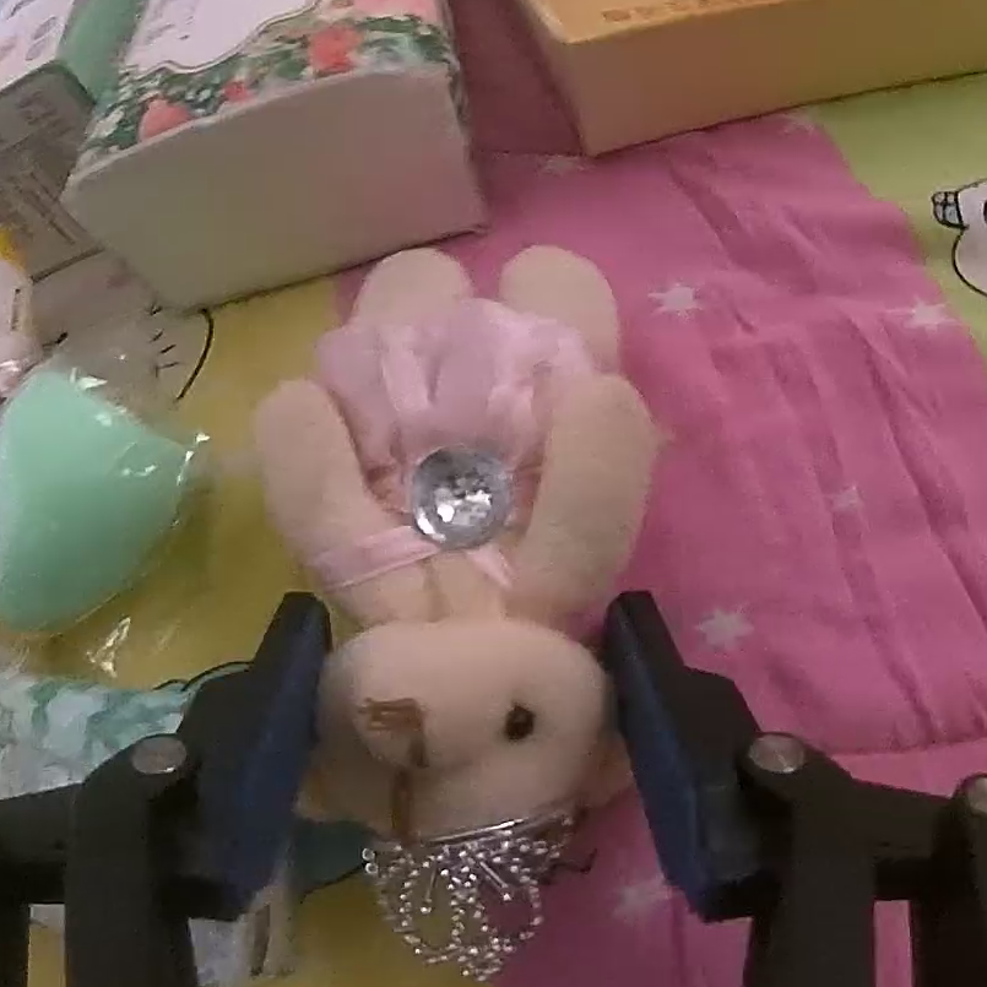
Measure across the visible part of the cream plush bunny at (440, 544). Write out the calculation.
Physical size ≈ 5.2 cm
Endpoints: (307, 564), (642, 515)
Size in pixels = √((642 − 307)² + (564 − 515)²) = 339 px
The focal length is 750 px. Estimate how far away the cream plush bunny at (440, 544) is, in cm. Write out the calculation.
Depth = focal length × physical size / size in pixels = 750 × 5.2 / 339 = 11.5 cm
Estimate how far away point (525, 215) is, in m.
0.171
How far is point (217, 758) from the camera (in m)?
0.077
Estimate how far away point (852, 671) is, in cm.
11.1
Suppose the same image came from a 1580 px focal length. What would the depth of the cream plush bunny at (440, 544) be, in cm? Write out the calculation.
Depth = focal length × physical size / size in pixels = 1580 × 5.2 / 339 = 24.2 cm
